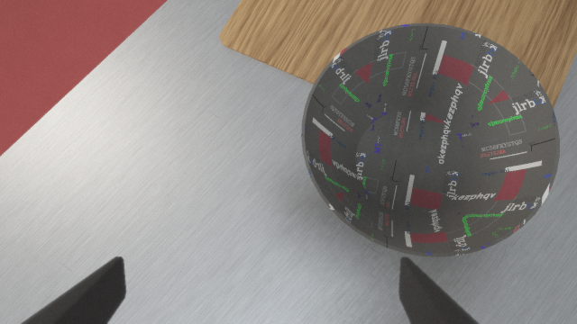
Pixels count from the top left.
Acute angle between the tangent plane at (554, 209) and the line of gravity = 90°
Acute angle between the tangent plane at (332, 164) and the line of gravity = 32°
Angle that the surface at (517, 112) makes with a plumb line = 29°
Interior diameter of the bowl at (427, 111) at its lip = 17.4 cm
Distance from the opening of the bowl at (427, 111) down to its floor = 7.0 cm
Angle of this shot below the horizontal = 71°
